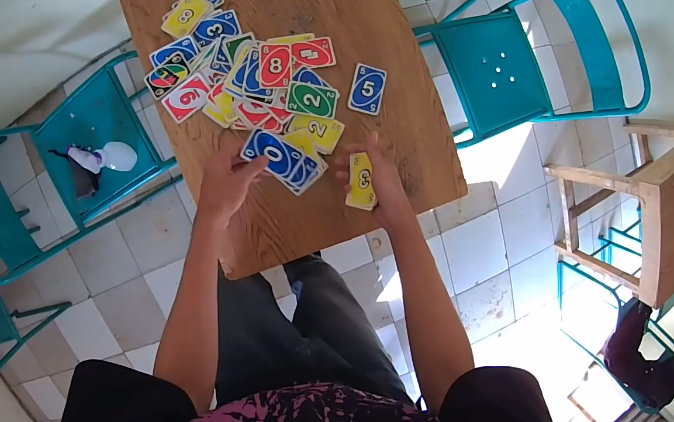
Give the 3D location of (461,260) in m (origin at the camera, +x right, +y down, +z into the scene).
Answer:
(0.528, 0.196, 1.436)

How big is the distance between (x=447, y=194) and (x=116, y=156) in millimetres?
744

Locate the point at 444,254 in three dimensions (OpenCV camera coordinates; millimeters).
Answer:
(446, 171, 1429)

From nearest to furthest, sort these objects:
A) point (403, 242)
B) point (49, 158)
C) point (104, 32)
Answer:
point (403, 242), point (49, 158), point (104, 32)

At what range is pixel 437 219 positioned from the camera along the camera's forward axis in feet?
4.62

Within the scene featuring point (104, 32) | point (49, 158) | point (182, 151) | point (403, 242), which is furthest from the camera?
point (104, 32)

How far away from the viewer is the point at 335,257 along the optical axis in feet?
4.95

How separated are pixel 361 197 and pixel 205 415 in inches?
15.11

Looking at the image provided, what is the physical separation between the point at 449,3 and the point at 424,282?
4.163 feet

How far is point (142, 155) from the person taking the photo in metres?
0.79

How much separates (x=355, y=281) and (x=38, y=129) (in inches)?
49.85

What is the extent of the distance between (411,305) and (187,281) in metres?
0.29

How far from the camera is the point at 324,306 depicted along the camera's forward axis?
772mm

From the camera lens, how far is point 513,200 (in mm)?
1444

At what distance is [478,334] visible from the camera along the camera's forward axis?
1533 mm

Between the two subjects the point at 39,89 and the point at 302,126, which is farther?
the point at 39,89

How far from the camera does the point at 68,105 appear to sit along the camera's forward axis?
73.3cm

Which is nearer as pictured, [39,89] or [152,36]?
[152,36]

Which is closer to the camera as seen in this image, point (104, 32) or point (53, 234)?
point (104, 32)

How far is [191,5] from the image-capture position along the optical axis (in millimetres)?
528

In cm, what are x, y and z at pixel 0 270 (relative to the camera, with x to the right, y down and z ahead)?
(-73.5, 11.6, 52.2)

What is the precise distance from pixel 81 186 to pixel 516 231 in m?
1.64

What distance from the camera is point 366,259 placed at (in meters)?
1.48
